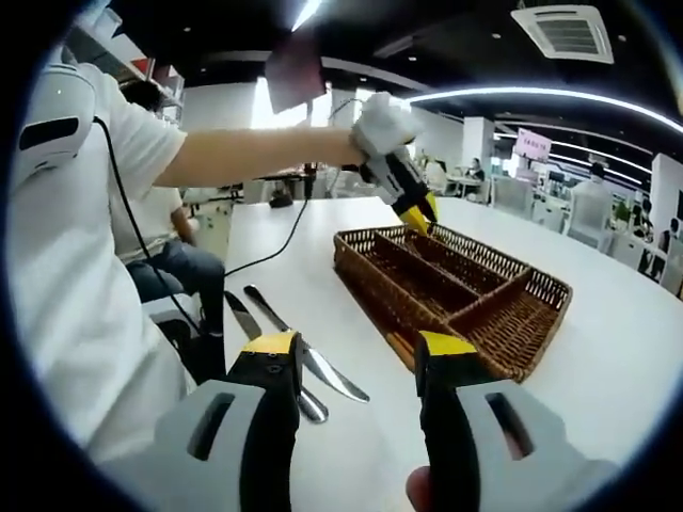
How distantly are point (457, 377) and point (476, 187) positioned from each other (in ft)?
13.88

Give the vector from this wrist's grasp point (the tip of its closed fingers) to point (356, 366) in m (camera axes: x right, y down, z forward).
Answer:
(-0.008, 0.065, 0.065)

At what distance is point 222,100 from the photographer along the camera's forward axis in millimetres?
2934

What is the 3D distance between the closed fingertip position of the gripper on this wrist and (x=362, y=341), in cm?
11.1

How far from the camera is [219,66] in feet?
8.37

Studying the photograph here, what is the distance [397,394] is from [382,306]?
0.12 metres

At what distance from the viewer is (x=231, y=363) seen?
173 millimetres

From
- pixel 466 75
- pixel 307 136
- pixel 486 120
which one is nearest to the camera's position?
pixel 307 136

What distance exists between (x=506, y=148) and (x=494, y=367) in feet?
14.42

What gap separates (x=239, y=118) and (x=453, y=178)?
3.76 m

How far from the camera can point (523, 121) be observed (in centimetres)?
343.5

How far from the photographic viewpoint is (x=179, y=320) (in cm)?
33.1

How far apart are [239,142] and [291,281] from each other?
214mm

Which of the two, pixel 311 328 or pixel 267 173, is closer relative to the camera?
pixel 311 328

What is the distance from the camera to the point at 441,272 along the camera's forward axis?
0.29 meters

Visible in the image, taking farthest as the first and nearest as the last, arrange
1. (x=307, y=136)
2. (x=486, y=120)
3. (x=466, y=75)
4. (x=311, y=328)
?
(x=486, y=120)
(x=466, y=75)
(x=307, y=136)
(x=311, y=328)

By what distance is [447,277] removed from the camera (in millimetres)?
274

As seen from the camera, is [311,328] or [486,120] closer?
[311,328]

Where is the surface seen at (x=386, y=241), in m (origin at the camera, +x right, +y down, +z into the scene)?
(0.058, 0.003, 0.388)

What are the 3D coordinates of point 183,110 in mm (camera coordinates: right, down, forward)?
(-2999, -2285, 2653)

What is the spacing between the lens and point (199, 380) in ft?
0.75

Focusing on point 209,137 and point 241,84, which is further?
point 241,84

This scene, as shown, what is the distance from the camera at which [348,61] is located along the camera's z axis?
293.8 centimetres

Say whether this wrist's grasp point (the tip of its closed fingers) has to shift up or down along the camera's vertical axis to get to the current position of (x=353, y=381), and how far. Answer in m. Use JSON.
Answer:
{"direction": "down", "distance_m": 0.072}

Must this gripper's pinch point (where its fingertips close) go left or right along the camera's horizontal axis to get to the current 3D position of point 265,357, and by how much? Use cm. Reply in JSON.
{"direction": "left", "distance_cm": 4.8}

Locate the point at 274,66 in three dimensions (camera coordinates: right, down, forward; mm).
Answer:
(-406, -899, 871)

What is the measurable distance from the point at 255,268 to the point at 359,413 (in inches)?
11.22
